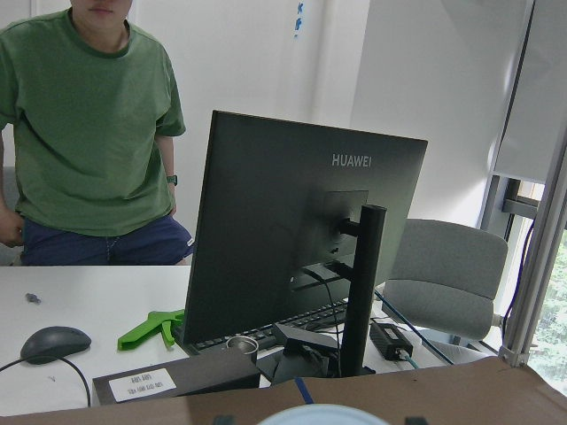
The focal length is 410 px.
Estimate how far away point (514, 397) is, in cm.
58.3
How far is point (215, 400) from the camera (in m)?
0.50
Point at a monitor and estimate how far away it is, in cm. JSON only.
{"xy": [284, 181], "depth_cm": 57.5}
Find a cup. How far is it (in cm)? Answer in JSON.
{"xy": [246, 344], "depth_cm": 73.9}
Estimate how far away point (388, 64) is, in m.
1.84
